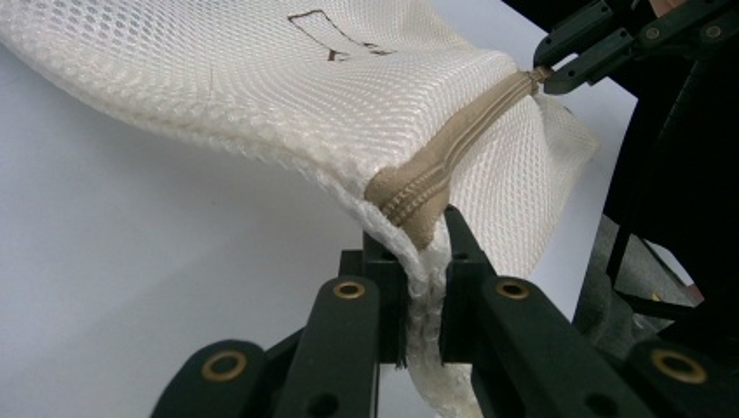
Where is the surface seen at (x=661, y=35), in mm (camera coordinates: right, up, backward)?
(131, 78, -169)

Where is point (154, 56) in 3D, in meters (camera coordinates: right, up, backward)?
(-0.089, 0.063, -0.154)

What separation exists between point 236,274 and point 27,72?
0.349 ft

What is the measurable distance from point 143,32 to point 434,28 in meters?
0.210

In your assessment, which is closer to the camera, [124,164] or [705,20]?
[124,164]

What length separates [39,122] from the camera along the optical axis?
0.435 ft

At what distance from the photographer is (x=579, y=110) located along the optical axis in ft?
1.103

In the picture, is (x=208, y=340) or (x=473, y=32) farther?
(x=473, y=32)

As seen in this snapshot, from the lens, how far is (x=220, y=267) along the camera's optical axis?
0.127m

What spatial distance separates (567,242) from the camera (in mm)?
208

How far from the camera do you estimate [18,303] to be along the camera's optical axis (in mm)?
100

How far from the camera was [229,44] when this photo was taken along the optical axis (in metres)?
0.184

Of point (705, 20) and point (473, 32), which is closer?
point (705, 20)

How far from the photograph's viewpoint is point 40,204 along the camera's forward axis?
117mm

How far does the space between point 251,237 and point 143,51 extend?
0.090 meters

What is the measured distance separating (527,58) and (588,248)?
9.16 inches

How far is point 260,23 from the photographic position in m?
0.201
